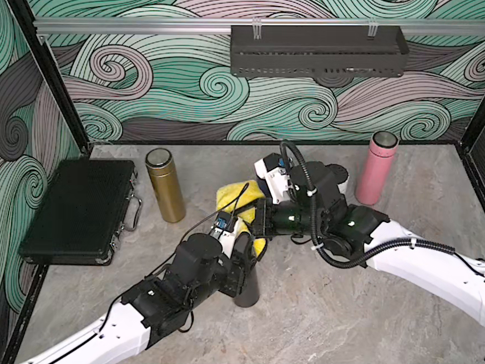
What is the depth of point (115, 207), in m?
1.016
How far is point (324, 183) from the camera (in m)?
0.605
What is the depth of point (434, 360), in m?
0.833
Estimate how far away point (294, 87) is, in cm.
113.4
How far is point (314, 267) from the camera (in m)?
0.978
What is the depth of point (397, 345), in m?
0.856
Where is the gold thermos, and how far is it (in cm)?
(160, 164), 89.8 cm
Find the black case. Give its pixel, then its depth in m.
(82, 214), 1.002 m
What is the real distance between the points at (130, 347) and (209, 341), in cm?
35.4
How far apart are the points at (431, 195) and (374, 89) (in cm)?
33.6
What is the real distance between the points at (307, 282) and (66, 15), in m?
0.855
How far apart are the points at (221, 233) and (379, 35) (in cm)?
62.2
